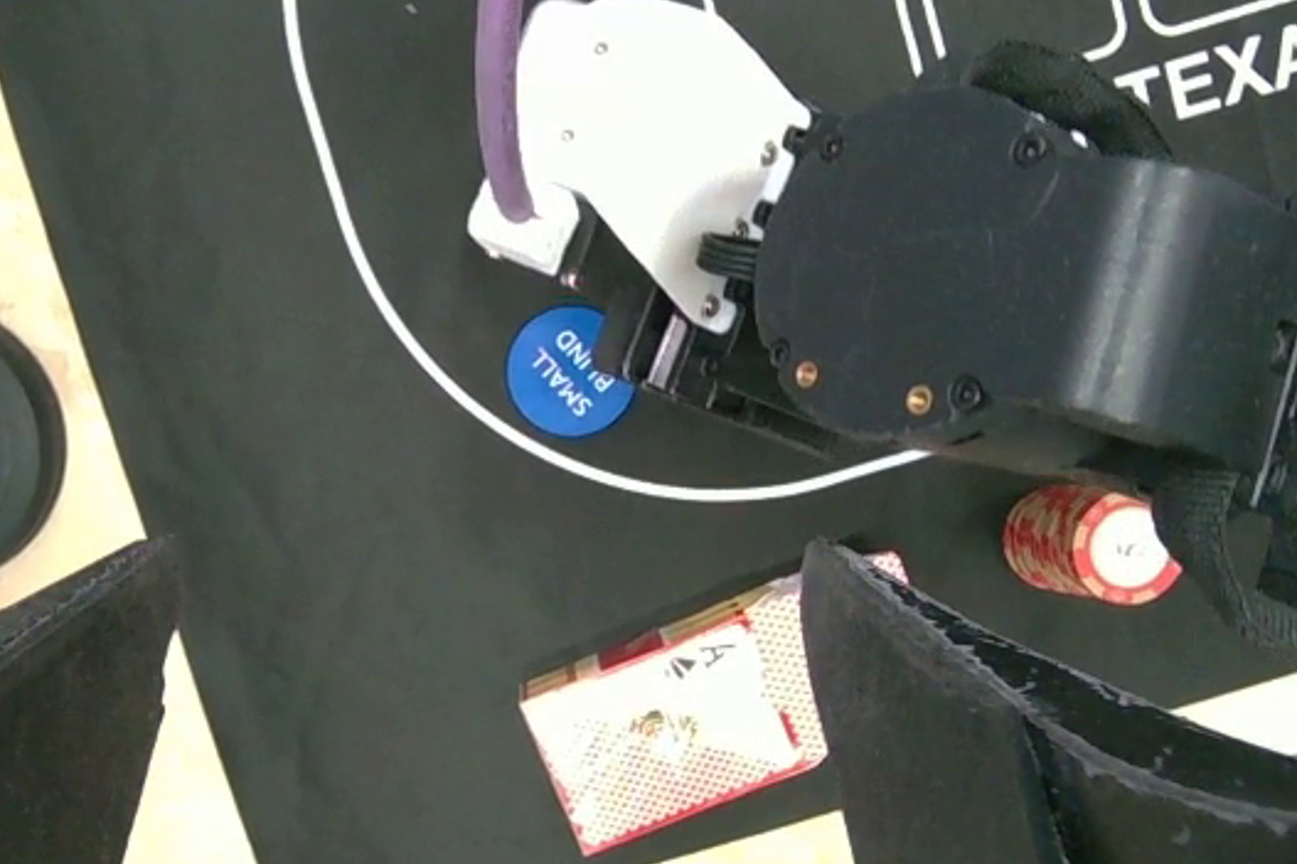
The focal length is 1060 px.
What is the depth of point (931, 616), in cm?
11.5
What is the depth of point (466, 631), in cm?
41.1
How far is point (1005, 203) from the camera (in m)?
0.147
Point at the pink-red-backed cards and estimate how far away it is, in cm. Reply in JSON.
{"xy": [690, 715], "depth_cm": 39.3}
